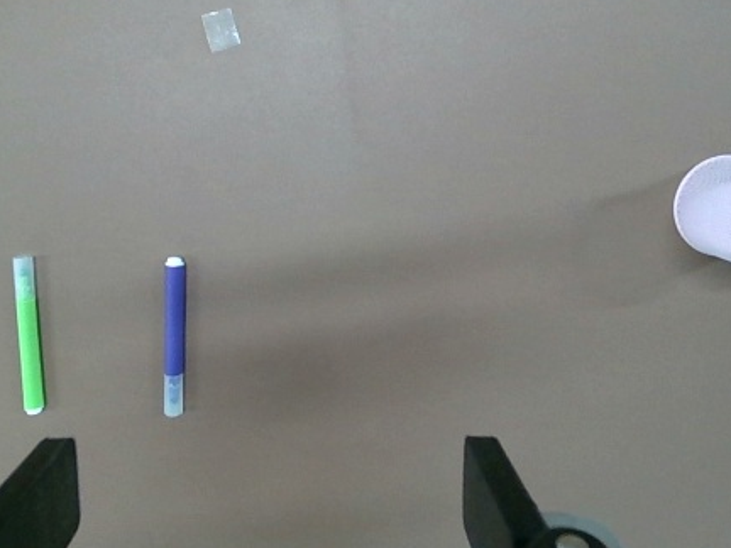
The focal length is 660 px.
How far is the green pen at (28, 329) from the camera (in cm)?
55.5
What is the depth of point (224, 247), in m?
0.529
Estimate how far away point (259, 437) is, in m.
0.548
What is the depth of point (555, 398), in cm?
54.0
